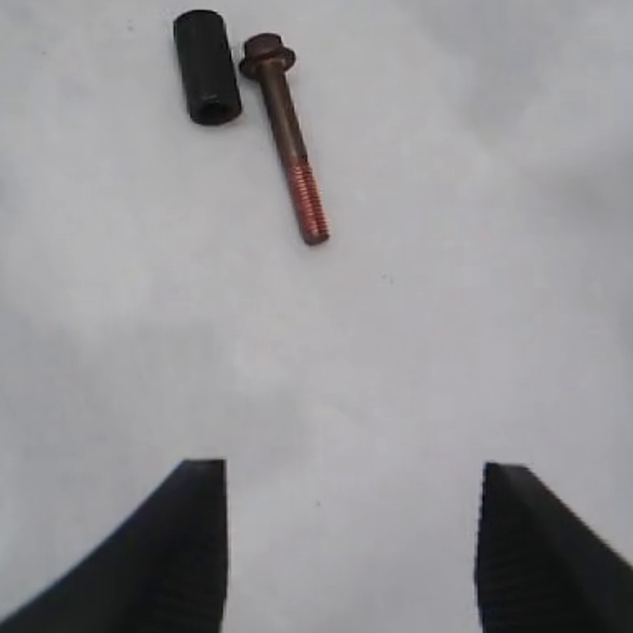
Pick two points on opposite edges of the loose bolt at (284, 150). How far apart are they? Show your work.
Real size ≈ 7.7 cm
Edges: (261, 34), (303, 240)
Size in pixels = √((303 − 261)² + (240 − 34)²) = 210 px
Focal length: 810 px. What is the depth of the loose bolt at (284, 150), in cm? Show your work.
Distance = focal length × real size ÷ size in pixels = 810 × 7.7 ÷ 210 = 29.7 cm
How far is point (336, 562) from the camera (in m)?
0.25
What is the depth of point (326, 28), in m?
0.33
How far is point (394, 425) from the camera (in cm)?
27.8
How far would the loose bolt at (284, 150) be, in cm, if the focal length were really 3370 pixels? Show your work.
Distance = focal length × real size ÷ size in pixels = 3370 × 7.7 ÷ 210 = 123.6 cm
